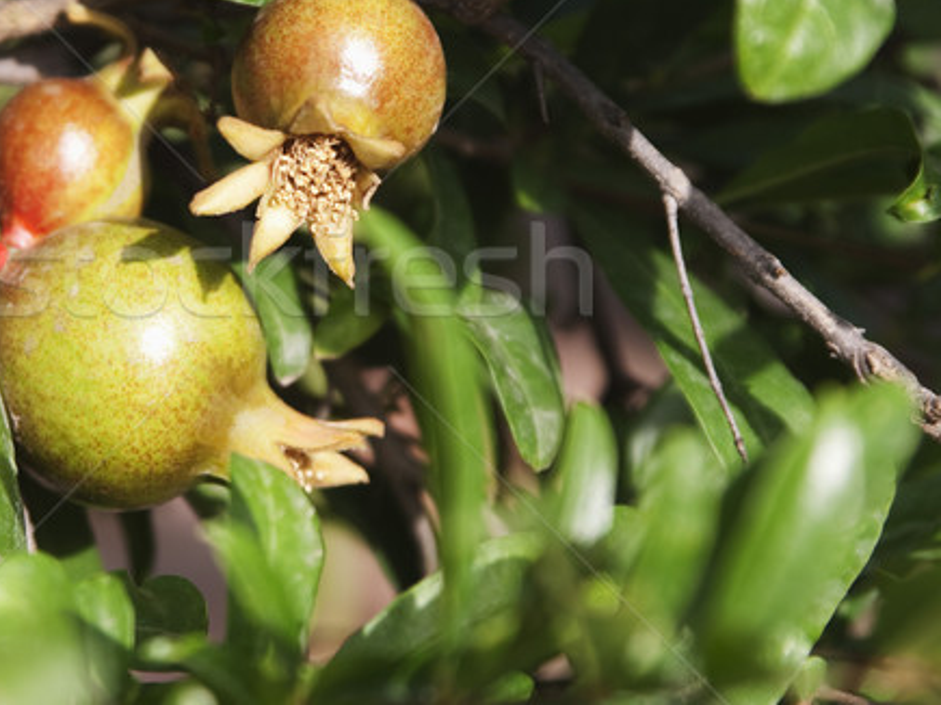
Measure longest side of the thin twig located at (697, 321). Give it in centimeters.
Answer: Roughly 4.5 cm.
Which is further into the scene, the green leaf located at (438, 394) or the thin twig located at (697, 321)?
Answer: The thin twig.
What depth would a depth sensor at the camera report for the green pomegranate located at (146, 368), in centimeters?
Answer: Roughly 29.1 cm.
